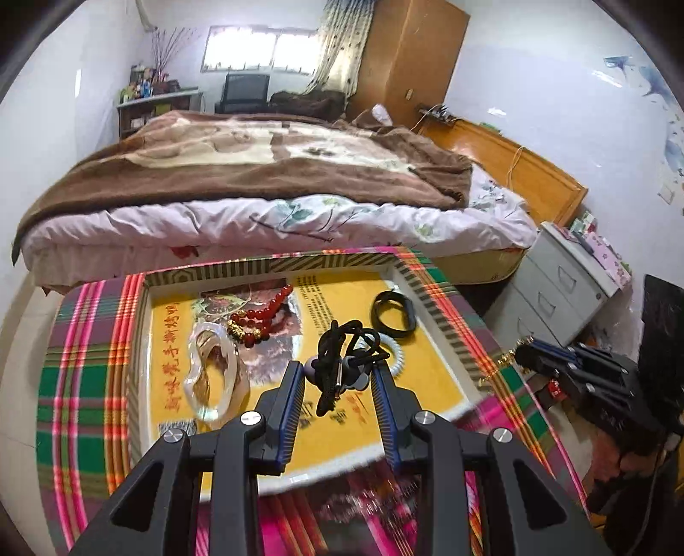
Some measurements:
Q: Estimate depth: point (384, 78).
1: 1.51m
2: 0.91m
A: 1
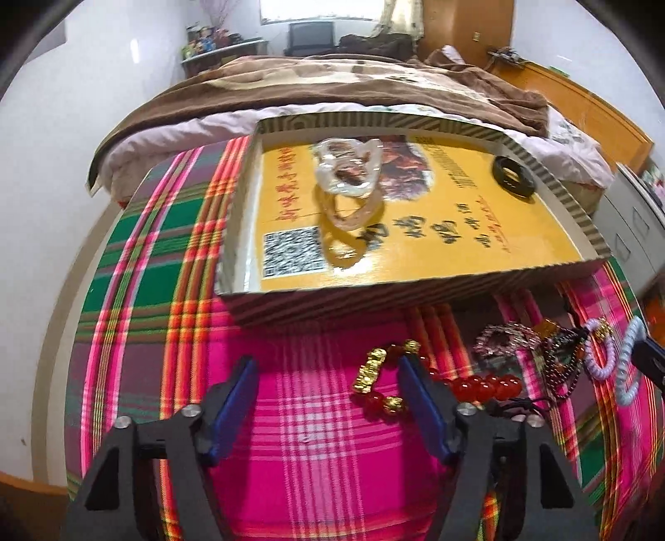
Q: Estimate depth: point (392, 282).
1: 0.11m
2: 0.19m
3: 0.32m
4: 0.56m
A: 1
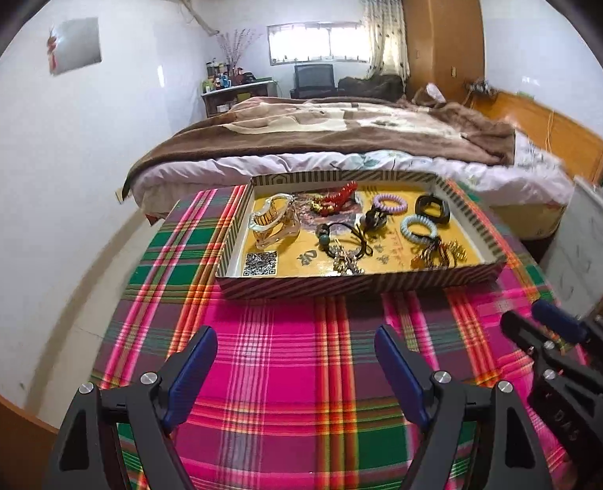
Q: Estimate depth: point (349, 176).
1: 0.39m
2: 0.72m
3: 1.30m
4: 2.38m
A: 1
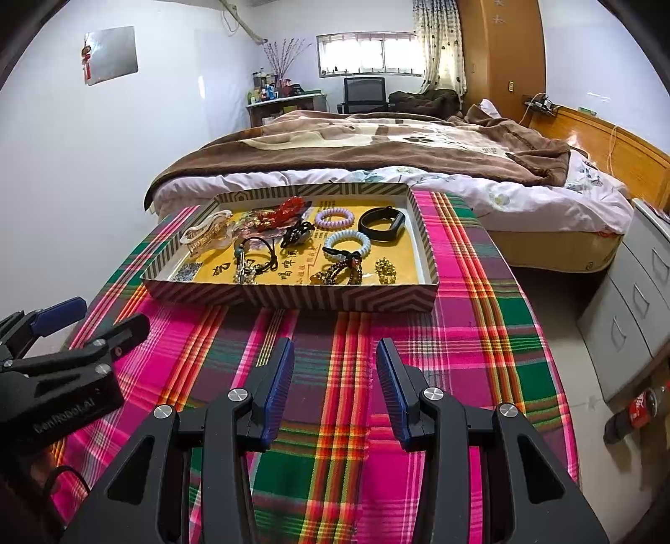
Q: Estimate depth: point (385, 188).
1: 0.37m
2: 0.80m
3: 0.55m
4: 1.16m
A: 1
